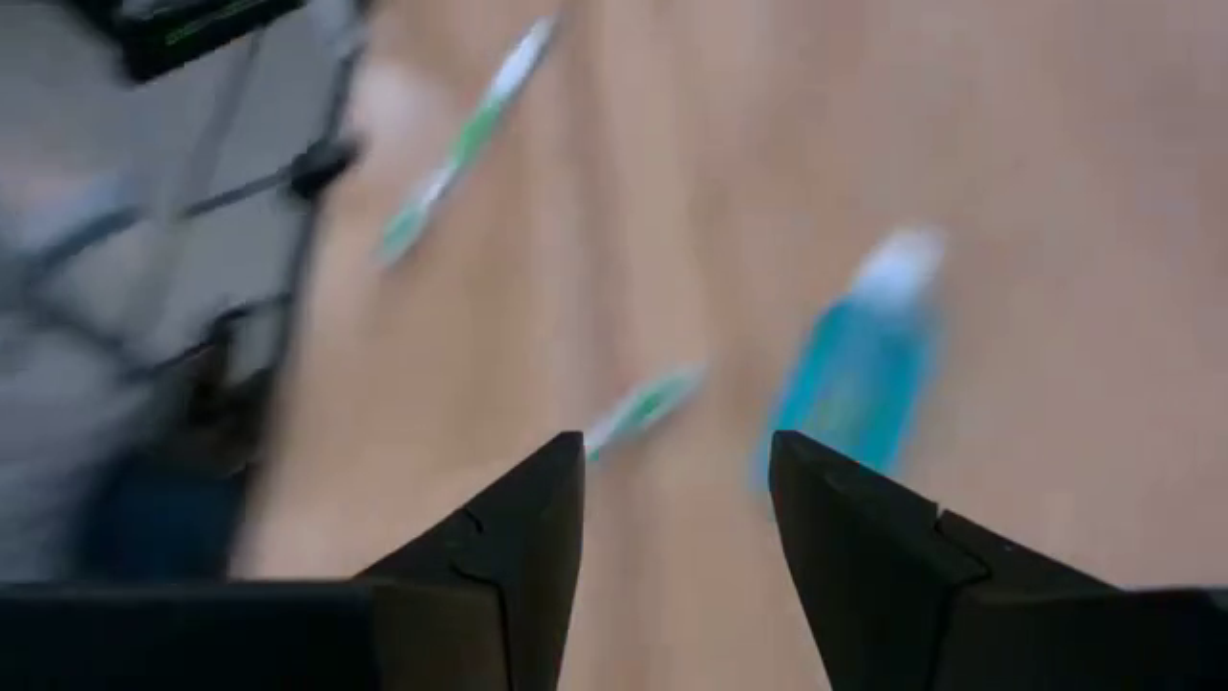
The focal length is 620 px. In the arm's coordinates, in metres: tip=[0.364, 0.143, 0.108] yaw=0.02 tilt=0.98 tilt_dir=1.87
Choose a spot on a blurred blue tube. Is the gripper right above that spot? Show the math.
Blurred blue tube: at (858, 365)
Where the gripper would land: (783, 580)
Offset right in the image ≈ 0.036 m
Offset up in the image ≈ 0.058 m
Image right, in the arm's axes = (cos(yaw), sin(yaw)) = (cos(0.02), sin(0.02)) = (1.000, 0.020)
Image up, in the arm's axes = (-sin(yaw), cos(yaw)) = (-0.020, 1.000)
Move = offset right · image right + offset up · image up = 0.036 · (1.000, 0.020) + 0.058 · (-0.020, 1.000) = (0.035, 0.059) m
Goal = tip + move = (0.364, 0.143) + (0.035, 0.059) = (0.399, 0.202) m
Length of the move = √(0.035² + 0.059²) = 0.069 m
Lined up (within 0.02 m)? 0.069 ≥ 0.02, so no
